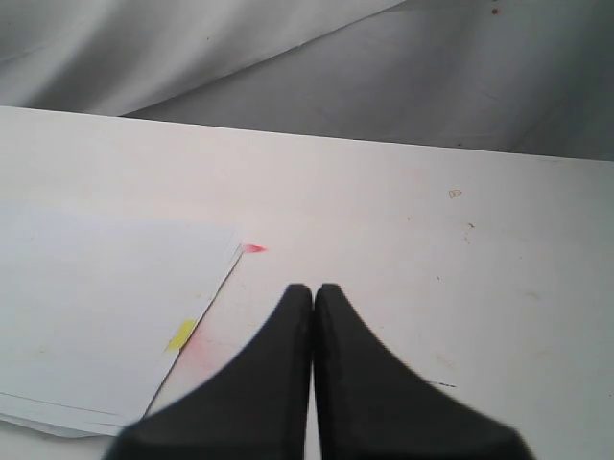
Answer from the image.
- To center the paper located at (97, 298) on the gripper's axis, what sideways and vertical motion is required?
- left: 17.1 centimetres; down: 13.1 centimetres
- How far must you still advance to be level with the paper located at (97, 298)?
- roughly 24.5 centimetres
